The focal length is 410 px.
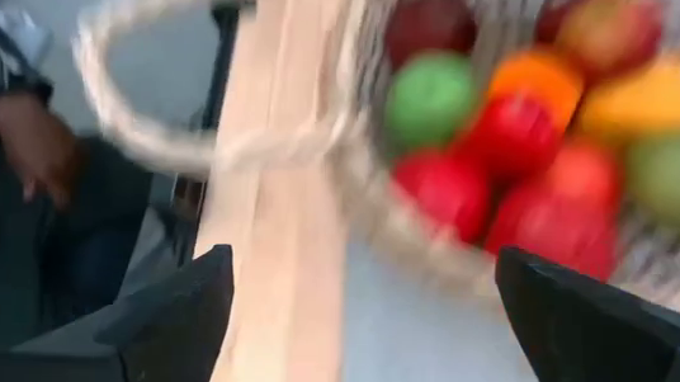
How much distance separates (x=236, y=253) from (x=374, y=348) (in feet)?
0.508

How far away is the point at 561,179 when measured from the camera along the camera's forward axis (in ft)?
0.866

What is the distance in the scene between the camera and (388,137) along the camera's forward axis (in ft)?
1.287

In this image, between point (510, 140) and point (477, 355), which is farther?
point (477, 355)

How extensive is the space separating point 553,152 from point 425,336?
0.175 metres

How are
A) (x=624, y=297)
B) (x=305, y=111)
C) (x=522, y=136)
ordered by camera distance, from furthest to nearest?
1. (x=305, y=111)
2. (x=522, y=136)
3. (x=624, y=297)

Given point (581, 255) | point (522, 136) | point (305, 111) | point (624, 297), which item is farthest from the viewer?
point (305, 111)

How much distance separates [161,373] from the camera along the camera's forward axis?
68mm

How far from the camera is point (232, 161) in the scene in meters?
0.171

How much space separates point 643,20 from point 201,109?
0.423 m

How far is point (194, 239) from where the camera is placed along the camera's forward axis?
1.324ft

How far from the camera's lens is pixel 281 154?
180 millimetres

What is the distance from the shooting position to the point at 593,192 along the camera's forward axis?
26.1 cm

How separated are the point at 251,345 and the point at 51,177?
48.4 cm

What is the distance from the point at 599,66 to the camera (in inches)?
11.35

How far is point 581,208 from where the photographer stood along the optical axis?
22.6cm

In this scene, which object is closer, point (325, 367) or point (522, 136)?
point (522, 136)

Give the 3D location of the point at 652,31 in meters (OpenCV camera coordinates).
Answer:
(0.209, -0.107, 0.275)

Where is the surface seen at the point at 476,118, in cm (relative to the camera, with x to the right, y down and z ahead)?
(8.8, -4.7, 26.6)

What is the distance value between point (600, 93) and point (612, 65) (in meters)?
0.024

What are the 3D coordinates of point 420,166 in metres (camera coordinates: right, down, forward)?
(0.050, -0.015, 0.258)

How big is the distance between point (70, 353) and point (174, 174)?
1.154ft

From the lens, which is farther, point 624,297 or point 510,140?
point 510,140
